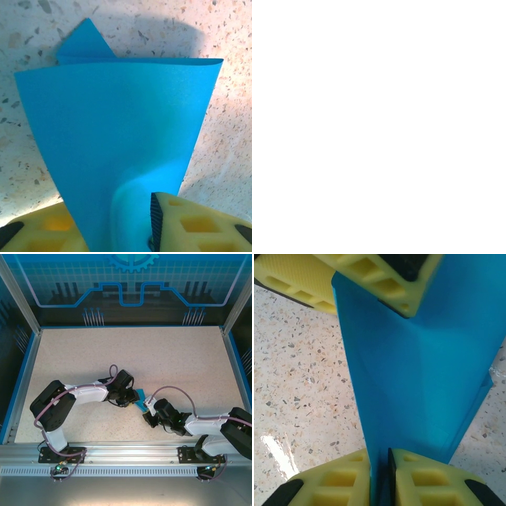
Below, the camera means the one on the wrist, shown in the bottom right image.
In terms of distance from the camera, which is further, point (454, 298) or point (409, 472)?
point (454, 298)

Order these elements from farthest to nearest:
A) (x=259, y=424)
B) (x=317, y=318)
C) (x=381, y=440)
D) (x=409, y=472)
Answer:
(x=317, y=318)
(x=259, y=424)
(x=381, y=440)
(x=409, y=472)

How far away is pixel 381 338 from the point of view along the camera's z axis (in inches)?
4.33

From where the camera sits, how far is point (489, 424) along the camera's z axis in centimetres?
10.3

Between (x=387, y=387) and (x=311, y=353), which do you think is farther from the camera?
(x=311, y=353)

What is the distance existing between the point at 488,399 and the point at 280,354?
12.8cm

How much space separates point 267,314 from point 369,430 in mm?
119

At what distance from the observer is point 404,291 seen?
0.07 meters

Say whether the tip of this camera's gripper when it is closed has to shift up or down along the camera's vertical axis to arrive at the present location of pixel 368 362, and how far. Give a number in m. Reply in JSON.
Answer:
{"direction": "up", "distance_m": 0.044}

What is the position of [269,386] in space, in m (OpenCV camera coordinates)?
(-0.069, 0.004, 0.127)

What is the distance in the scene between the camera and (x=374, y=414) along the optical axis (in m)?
0.10

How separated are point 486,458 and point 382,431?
5.2cm

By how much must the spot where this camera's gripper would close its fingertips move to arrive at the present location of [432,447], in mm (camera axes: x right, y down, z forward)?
(24, -3, 7)

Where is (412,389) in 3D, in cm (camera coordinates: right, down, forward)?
(1.7, 0.5, 10.8)

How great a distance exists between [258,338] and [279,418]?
6.1 centimetres

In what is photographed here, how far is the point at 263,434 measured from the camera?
0.382 ft

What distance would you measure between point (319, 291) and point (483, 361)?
3.52 inches

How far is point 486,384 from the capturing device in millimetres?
109

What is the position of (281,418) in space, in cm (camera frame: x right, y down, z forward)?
(-5.7, 2.3, 11.8)

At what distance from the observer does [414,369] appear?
0.11 meters

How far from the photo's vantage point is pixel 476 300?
11.8 cm

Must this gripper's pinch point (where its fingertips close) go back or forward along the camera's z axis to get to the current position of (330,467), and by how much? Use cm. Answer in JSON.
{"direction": "back", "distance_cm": 2.3}

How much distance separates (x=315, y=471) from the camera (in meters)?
0.07

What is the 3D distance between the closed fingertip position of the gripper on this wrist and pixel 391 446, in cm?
0.7

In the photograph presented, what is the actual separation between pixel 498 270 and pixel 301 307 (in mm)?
128

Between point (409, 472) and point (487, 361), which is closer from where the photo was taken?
point (409, 472)

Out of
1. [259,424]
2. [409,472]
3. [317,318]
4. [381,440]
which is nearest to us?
[409,472]
